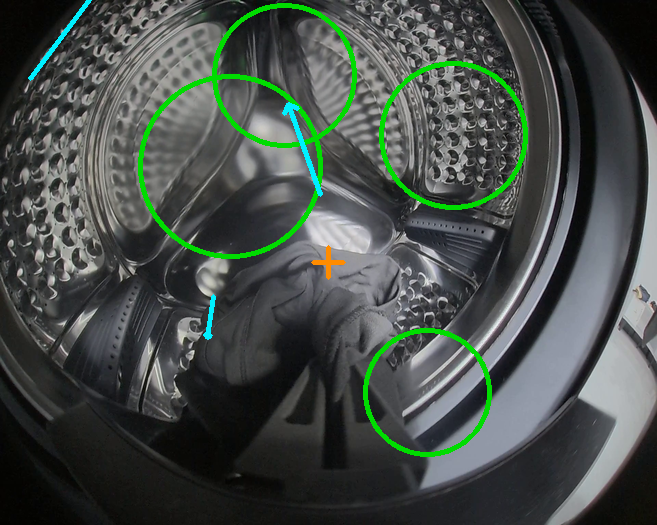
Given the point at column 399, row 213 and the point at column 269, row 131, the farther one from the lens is the point at column 399, row 213.
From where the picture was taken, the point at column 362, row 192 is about 250 mm away.
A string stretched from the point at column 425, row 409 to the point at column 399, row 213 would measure 293 mm.
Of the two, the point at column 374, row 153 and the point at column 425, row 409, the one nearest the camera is the point at column 425, row 409.
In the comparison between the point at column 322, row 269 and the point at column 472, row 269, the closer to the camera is the point at column 322, row 269.
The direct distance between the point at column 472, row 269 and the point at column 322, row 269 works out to 197 mm.
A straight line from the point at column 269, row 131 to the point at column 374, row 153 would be 158 mm long.
